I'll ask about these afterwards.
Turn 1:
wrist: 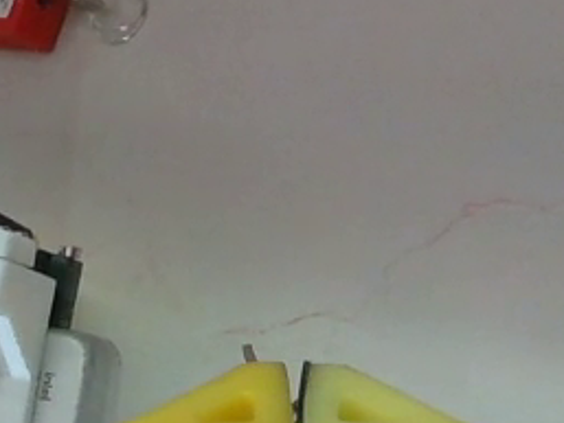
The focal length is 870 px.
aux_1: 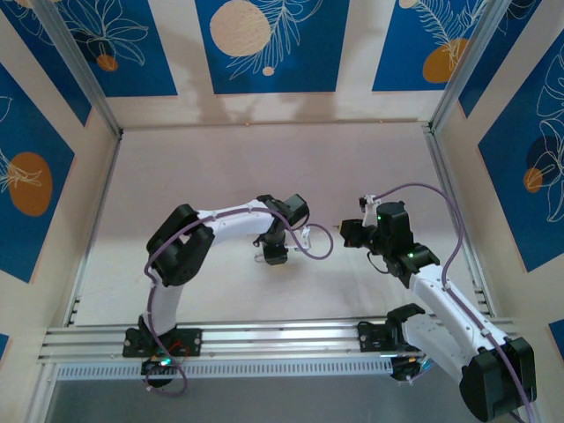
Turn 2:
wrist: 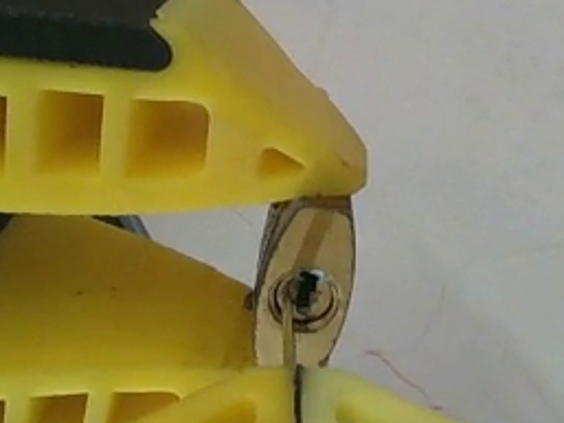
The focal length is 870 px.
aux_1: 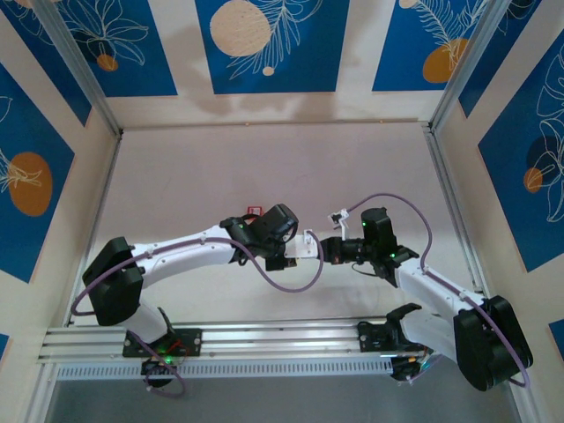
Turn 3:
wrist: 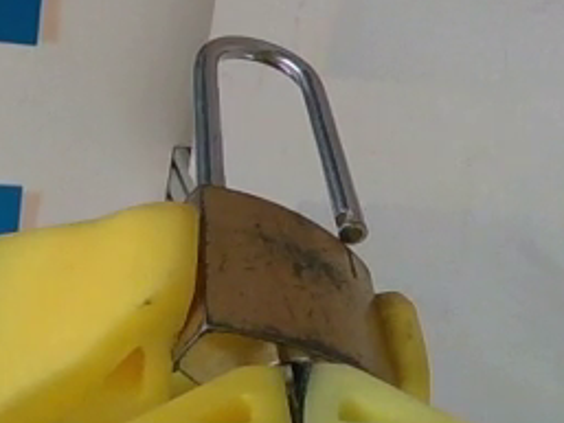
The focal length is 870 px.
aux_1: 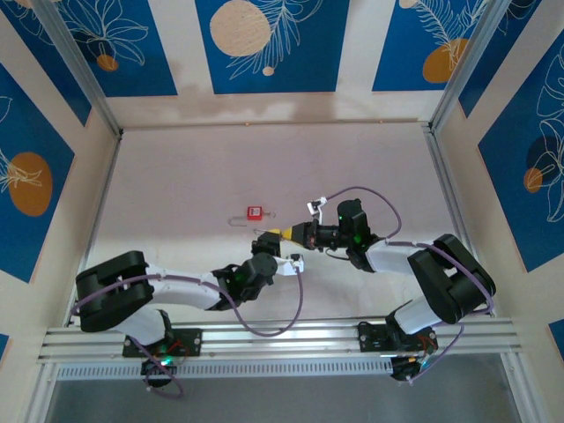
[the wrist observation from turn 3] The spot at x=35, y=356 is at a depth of 9.9 cm.
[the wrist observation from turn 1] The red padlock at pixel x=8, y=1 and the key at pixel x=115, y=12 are 4.2 cm apart.
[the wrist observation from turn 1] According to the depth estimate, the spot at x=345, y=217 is 25.5 cm from the camera.
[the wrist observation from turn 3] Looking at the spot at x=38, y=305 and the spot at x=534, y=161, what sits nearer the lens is the spot at x=38, y=305.
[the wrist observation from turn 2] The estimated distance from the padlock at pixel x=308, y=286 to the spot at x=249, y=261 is 23.7 cm.
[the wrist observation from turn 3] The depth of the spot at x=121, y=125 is 72.4 cm.
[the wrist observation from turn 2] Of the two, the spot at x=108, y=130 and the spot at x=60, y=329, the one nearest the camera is the spot at x=108, y=130.
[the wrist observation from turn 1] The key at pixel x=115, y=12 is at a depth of 32.5 cm.
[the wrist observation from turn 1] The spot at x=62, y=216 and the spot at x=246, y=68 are 8.7 cm apart.
